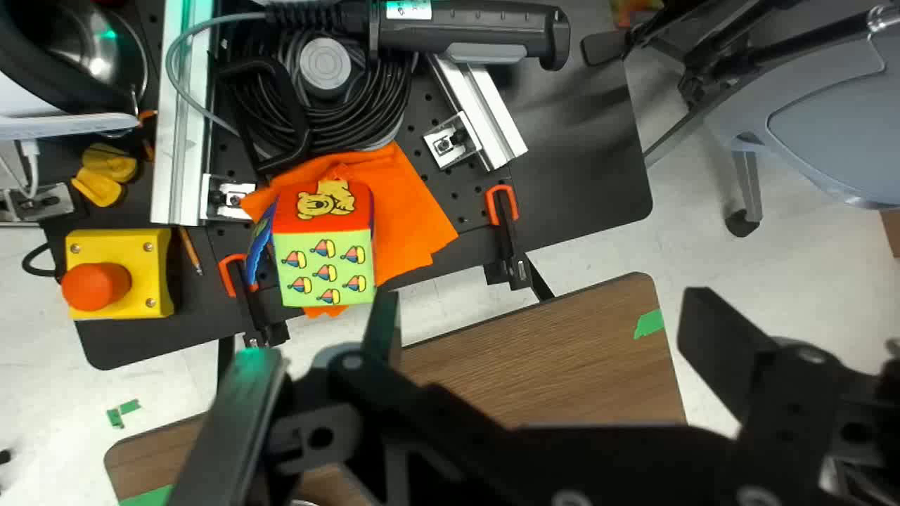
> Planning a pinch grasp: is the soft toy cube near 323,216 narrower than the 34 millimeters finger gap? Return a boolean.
false
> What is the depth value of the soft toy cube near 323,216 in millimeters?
430
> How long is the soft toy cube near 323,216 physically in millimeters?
114
